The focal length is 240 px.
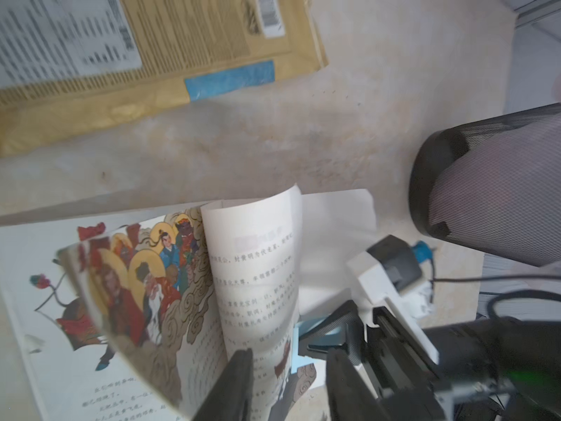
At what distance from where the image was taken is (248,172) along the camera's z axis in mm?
254

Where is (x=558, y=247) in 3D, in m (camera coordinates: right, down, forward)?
(0.334, 0.041, 0.282)

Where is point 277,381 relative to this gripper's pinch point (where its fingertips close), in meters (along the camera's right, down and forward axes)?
(-0.002, 0.088, 0.109)

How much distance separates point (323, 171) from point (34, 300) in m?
0.296

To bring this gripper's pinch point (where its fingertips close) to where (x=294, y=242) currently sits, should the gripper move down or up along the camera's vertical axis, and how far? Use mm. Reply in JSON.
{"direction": "up", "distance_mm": 28}

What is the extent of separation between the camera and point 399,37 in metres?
0.349

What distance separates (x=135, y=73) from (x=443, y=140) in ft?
1.530

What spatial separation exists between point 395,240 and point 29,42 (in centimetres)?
28.2

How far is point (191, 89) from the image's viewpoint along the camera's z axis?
203mm

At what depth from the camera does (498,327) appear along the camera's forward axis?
0.184 m

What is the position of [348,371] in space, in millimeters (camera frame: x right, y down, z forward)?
(22, 49, 75)

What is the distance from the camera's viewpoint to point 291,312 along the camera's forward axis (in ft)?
0.704

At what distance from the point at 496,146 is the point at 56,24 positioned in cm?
50.1

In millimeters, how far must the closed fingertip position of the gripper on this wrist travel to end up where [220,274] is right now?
102

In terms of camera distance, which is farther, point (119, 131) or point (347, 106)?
point (347, 106)

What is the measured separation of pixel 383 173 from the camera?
0.369m

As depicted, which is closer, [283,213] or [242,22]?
[283,213]

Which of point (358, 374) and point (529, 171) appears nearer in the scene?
point (358, 374)

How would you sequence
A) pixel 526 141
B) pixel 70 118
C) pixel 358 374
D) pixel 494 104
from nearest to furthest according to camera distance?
pixel 358 374 → pixel 70 118 → pixel 526 141 → pixel 494 104

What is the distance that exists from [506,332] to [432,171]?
30.1 cm

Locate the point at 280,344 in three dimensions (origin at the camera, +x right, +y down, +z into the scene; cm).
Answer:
(0.0, 11.0, 20.2)

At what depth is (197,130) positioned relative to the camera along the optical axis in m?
0.222

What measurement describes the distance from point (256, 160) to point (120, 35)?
14.0 cm

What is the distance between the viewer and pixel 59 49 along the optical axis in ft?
0.521

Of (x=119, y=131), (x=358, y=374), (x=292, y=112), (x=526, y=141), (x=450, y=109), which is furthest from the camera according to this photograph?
(x=450, y=109)

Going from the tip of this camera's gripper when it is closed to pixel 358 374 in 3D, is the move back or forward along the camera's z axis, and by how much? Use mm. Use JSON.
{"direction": "back", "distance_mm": 19}

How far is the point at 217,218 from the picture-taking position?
0.172 metres
